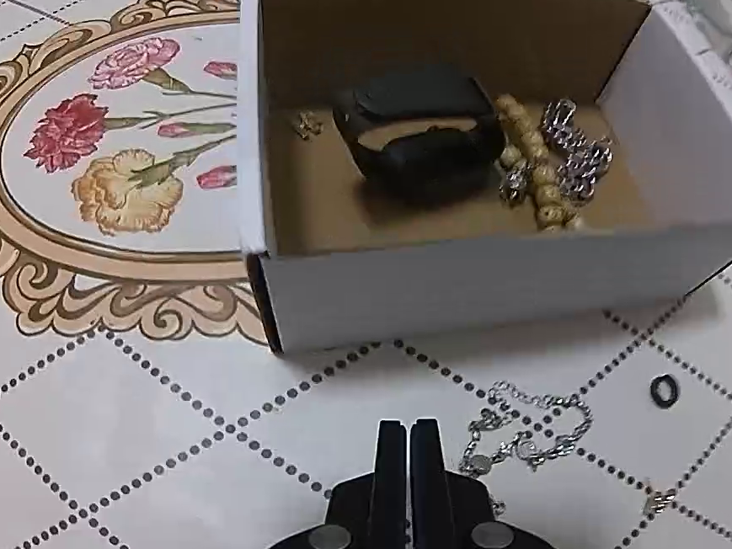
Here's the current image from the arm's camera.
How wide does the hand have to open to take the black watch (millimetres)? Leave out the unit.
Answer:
53
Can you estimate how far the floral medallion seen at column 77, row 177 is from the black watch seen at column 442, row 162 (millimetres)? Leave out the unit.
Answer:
160
